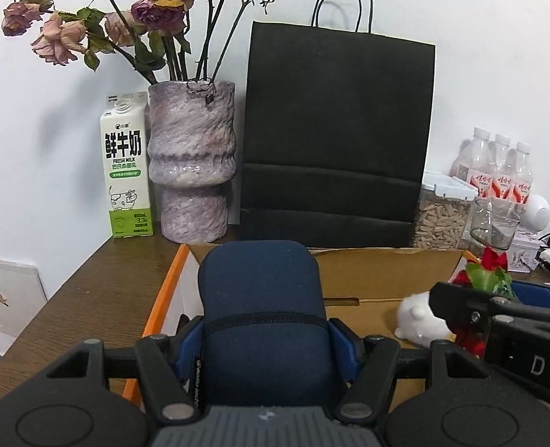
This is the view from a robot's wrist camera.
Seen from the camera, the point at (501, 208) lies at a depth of forty-six centimetres.
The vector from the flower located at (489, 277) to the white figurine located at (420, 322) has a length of fifteen centimetres.
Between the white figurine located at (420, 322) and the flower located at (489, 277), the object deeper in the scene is the white figurine.
